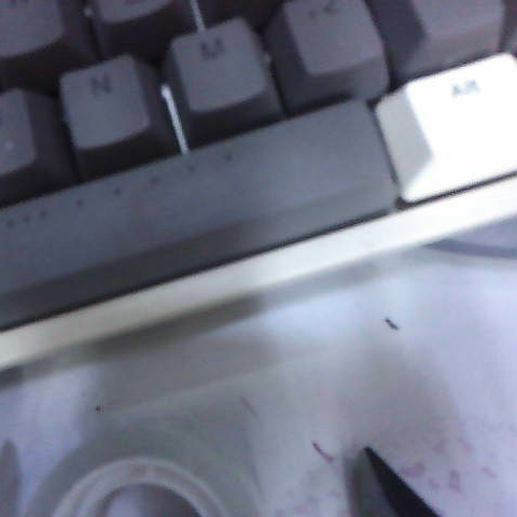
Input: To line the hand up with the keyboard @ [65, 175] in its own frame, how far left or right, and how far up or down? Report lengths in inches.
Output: The in-plane displacement from the gripper axis to the keyboard @ [65, 175] amounts to 0.7 inches left and 2.0 inches up.
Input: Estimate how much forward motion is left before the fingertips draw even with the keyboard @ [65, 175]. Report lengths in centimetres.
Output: The forward distance from the fingertips along the tool axis to the keyboard @ [65, 175] is 1.6 centimetres.
